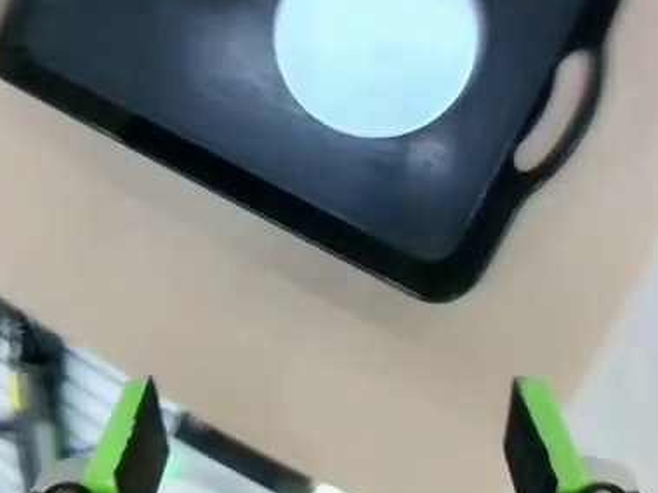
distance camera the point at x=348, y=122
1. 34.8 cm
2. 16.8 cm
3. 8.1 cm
1
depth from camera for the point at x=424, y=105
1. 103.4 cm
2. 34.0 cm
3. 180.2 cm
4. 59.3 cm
2
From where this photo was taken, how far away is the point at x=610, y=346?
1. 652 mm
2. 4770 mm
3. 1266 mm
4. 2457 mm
3
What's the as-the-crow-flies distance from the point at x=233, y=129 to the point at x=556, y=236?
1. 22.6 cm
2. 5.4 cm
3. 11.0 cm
1
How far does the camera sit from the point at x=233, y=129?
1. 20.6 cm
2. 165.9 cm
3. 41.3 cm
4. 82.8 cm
3
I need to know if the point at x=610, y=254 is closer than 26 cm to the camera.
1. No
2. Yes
1
